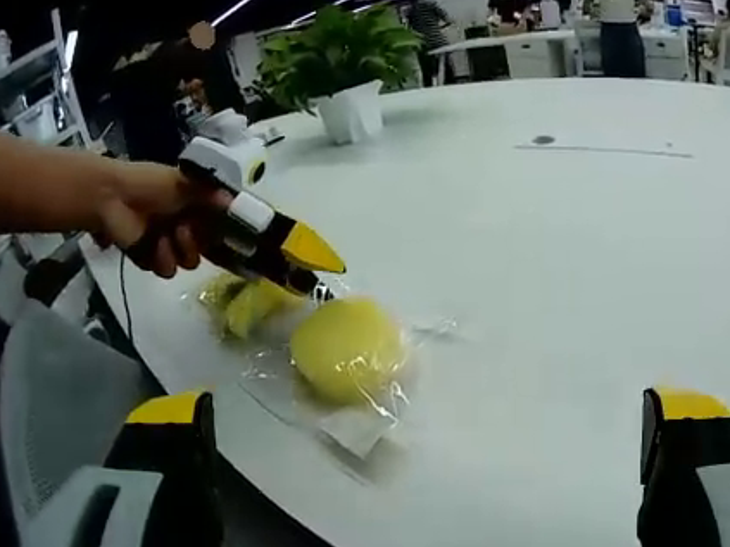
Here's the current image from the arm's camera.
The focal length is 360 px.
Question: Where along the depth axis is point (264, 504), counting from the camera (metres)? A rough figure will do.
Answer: Maybe 0.20 metres.

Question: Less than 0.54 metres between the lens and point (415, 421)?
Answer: Yes.

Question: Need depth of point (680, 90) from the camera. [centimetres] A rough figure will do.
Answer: It's roughly 55 centimetres from the lens.

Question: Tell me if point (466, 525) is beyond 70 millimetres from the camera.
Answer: Yes.

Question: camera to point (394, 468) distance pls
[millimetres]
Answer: Point (394, 468) sits about 204 millimetres away.

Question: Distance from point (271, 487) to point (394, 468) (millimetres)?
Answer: Looks like 88 millimetres.

